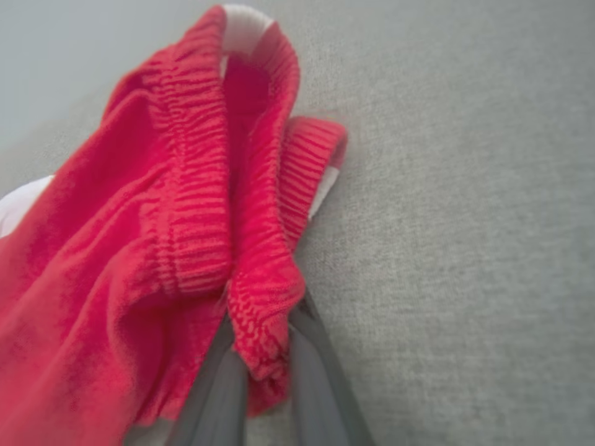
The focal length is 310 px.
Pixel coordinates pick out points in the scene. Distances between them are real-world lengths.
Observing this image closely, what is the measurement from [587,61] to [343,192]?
80mm

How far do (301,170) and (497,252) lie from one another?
2.21 inches

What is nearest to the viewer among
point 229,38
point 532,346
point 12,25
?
point 532,346

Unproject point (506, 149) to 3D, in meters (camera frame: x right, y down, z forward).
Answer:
(0.058, -0.020, 0.091)

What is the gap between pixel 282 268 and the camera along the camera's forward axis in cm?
7.4

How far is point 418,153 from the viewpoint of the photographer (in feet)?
0.331

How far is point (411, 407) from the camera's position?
68 millimetres

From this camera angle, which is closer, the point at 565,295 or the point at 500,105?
the point at 565,295

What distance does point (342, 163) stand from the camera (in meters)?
0.110

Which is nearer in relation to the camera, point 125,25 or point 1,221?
point 1,221

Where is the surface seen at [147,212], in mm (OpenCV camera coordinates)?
(-41, -3, 79)

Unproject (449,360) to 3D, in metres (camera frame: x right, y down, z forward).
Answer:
(0.034, 0.031, 0.070)

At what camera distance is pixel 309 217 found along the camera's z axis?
100 mm

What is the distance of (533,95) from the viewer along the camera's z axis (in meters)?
0.097

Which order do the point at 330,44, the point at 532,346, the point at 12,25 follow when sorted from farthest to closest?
the point at 12,25 > the point at 330,44 > the point at 532,346

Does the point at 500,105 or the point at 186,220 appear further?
the point at 500,105

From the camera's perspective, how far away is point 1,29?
0.524 m

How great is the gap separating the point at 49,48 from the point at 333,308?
77.3 cm

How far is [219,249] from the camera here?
0.075m

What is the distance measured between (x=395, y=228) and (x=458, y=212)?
0.054 ft

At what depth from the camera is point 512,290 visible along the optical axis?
0.073 metres

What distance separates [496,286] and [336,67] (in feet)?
0.363
